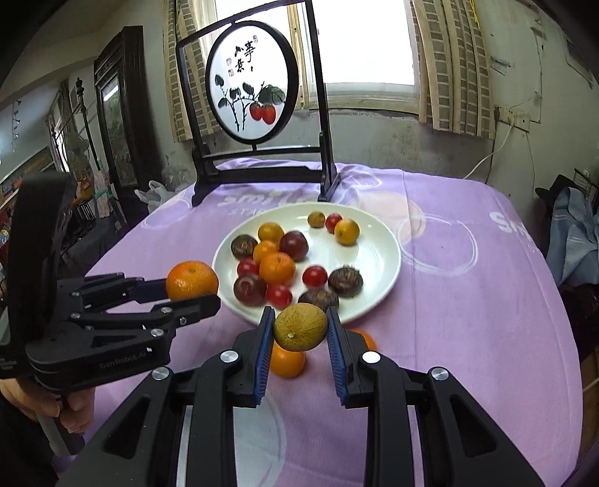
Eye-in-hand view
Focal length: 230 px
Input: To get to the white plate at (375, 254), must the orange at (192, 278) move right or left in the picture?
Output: right
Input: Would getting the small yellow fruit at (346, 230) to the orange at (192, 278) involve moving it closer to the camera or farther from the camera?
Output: closer
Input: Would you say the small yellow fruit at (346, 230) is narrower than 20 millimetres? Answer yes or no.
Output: no
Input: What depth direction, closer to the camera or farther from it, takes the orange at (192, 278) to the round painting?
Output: farther
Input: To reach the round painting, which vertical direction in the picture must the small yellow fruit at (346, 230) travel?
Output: up
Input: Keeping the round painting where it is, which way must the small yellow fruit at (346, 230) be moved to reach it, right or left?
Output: left
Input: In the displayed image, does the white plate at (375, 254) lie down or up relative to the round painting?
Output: down
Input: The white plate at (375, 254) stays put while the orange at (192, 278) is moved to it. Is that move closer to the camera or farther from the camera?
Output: farther
